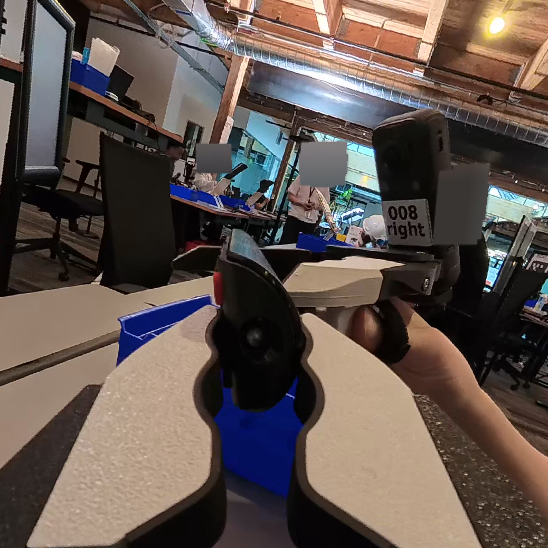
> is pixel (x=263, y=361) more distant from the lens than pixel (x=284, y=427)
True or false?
False
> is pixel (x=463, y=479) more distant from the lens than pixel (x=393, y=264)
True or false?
False
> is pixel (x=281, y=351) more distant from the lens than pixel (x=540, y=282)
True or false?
False
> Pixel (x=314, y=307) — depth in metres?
Approximately 0.188 metres
